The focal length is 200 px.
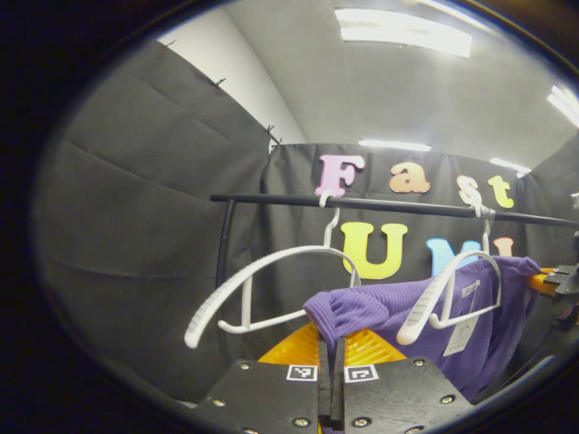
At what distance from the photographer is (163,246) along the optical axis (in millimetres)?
659

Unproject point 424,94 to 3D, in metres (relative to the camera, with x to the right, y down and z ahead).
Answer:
(1.369, -1.576, 1.285)

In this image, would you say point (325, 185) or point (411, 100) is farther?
point (411, 100)

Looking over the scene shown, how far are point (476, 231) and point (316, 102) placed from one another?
2.12 meters

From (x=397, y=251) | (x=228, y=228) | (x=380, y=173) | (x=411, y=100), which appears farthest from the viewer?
(x=411, y=100)

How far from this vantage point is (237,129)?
3.486 feet

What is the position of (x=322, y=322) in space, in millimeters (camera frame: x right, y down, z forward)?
(18, 75, 104)

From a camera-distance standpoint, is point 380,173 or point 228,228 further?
point 380,173

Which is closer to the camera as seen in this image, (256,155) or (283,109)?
(256,155)

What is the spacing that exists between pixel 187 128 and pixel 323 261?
1.01 meters

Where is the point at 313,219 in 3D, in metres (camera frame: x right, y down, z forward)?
(0.128, 0.013, 1.038)

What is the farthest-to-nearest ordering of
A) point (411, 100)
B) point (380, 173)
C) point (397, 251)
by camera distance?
1. point (411, 100)
2. point (380, 173)
3. point (397, 251)

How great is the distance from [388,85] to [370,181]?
146.2cm

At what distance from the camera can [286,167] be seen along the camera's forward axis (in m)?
1.25

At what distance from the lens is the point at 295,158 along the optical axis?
1263mm

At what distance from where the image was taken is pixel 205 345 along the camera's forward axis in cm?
69.9

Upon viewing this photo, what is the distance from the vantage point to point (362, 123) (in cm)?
213.1

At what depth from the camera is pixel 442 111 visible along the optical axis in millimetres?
1409

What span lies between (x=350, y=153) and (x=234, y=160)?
738 mm

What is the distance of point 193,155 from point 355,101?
74.67 inches

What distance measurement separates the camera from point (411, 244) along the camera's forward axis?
825 millimetres

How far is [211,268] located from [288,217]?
520 mm

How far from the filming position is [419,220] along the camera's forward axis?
0.83m
